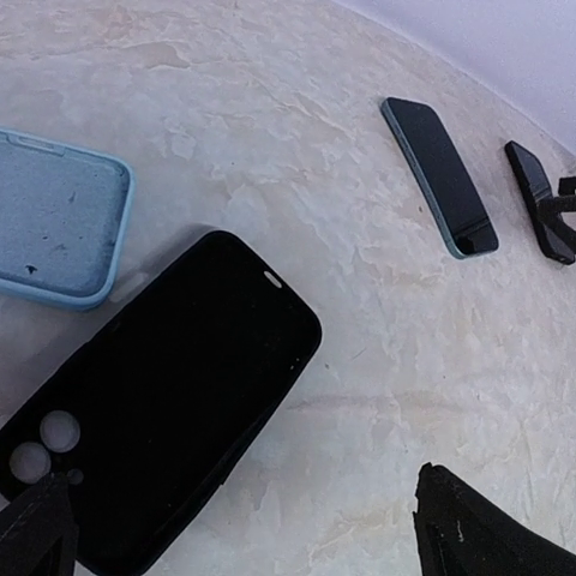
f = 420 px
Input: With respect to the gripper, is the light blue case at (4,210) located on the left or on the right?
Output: Left, as far as I can tell.
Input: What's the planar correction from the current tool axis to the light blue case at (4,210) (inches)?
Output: The gripper should go 4.2 in left and 1.8 in up.
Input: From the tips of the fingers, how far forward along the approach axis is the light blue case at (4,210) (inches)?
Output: Looks like 4.1 in.
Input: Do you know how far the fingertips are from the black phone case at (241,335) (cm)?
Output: 10.0 cm.
